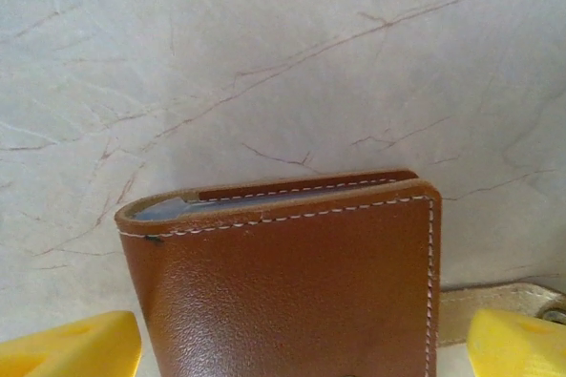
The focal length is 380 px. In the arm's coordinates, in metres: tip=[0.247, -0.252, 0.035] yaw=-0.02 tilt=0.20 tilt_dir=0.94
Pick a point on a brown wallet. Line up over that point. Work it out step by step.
Brown wallet: at (289, 292)
Where the gripper would land: (303, 330)
Error right in the image ~ -0.003 m
Error up in the image ~ 0.014 m
Image right, in the arm's axes = (cos(yaw), sin(yaw)) = (cos(-0.02), sin(-0.02)) = (1.000, -0.020)
Image up, in the arm's axes = (-sin(yaw), cos(yaw)) = (0.020, 1.000)
Move = error right * image right + error up * image up = -0.003 * (1.000, -0.020) + 0.014 * (0.020, 1.000) = (-0.003, 0.014) m
Target = tip + move = (0.247, -0.252) + (-0.003, 0.014) = (0.244, -0.238) m
Length of the move = sqrt((-0.003)**2 + 0.014**2) = 0.014 m
Already lined up (within 0.02 m)? 0.014 < 0.02, so yes
